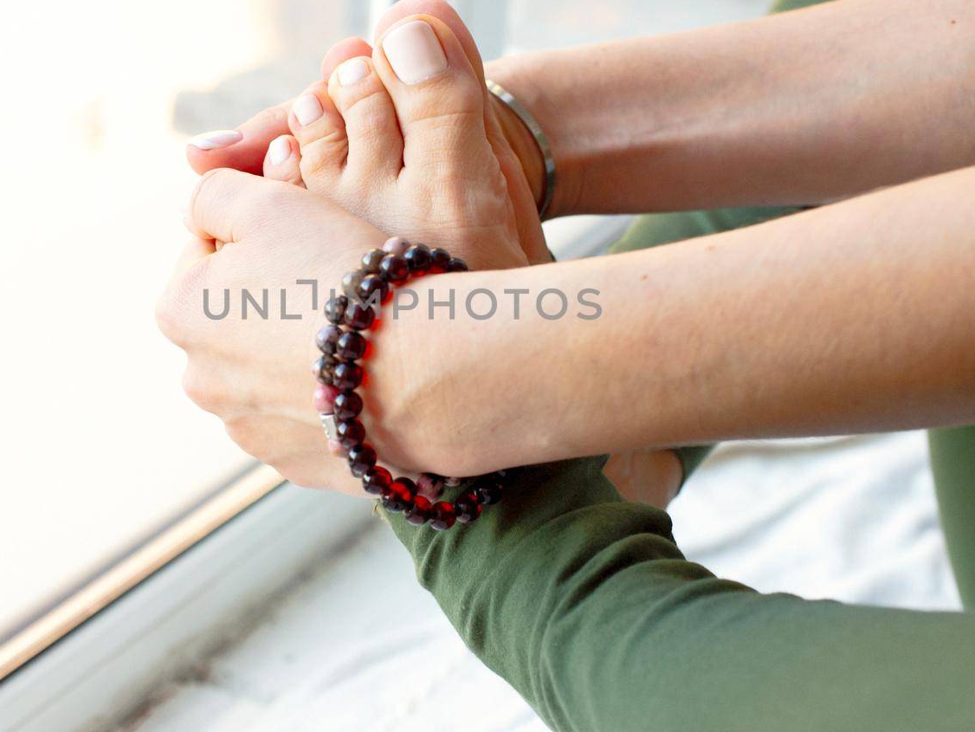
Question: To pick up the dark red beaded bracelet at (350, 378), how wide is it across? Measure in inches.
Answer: around 2.8 in

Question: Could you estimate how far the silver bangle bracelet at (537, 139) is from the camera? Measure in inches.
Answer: around 21.9 in

